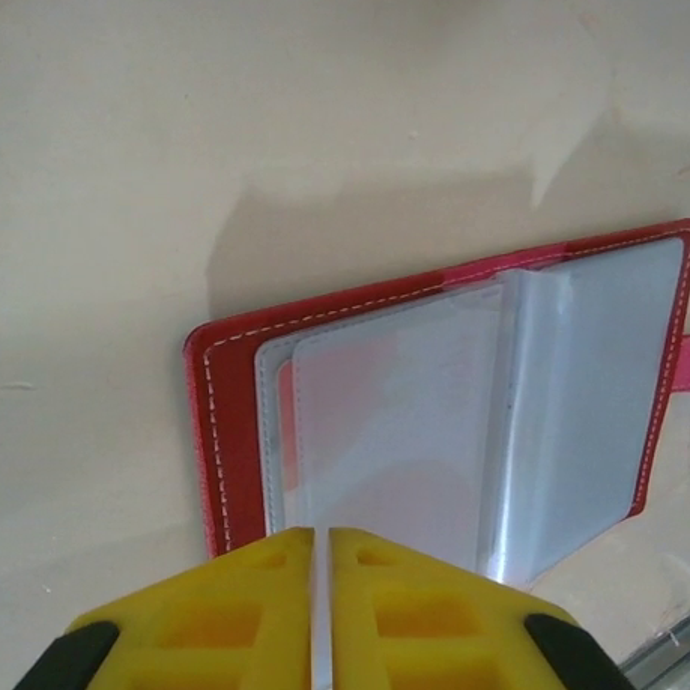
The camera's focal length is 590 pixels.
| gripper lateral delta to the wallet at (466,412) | 0.03 meters right |
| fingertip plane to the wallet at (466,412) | 0.05 meters |
